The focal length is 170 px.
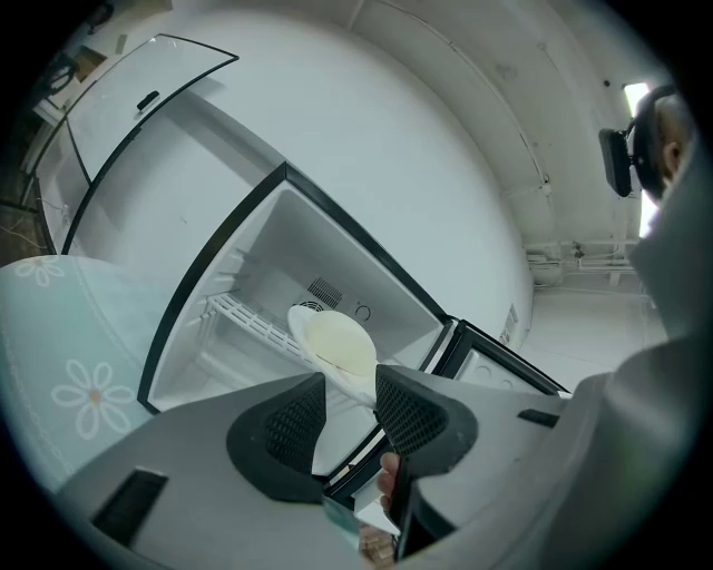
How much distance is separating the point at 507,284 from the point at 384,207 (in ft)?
5.173

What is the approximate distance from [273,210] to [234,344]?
0.347 meters

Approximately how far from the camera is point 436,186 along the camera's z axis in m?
0.921

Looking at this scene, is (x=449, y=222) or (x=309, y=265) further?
(x=449, y=222)

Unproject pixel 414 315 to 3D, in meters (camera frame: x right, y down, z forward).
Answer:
(0.117, 0.063, 0.327)

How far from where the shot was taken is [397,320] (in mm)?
407

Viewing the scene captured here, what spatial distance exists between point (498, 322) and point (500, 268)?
0.528 m

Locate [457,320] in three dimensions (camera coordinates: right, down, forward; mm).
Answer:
(198, 70, 300)

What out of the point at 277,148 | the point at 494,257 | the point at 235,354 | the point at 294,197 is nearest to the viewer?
the point at 294,197

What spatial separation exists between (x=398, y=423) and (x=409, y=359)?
25.4 centimetres

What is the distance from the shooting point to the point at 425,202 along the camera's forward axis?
2.915 ft

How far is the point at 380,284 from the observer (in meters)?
0.308

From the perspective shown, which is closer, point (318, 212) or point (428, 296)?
point (318, 212)

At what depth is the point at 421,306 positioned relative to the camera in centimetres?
29.0

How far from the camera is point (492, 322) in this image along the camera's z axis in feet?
4.263

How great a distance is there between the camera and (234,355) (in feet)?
1.160

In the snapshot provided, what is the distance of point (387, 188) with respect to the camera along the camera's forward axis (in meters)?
0.788
